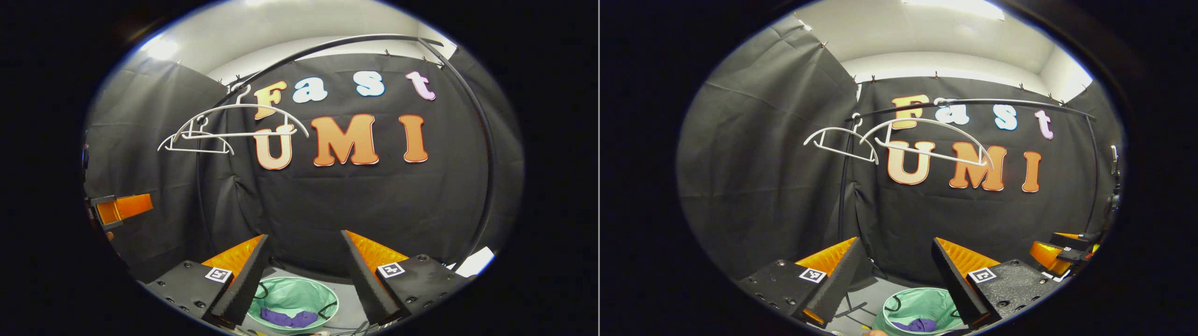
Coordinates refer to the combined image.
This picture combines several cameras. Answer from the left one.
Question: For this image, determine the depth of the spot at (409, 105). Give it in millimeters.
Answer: Roughly 679 millimeters from the viewpoint.

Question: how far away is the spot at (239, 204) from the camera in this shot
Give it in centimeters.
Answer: That's 102.3 centimeters.

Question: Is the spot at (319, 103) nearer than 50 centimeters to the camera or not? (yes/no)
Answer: No

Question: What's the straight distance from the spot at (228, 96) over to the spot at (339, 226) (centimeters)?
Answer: Best guess: 94.1 centimeters.

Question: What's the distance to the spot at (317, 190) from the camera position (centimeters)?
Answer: About 89.7 centimeters.

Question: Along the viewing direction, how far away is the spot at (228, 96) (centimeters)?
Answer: 38.8 centimeters from the camera.

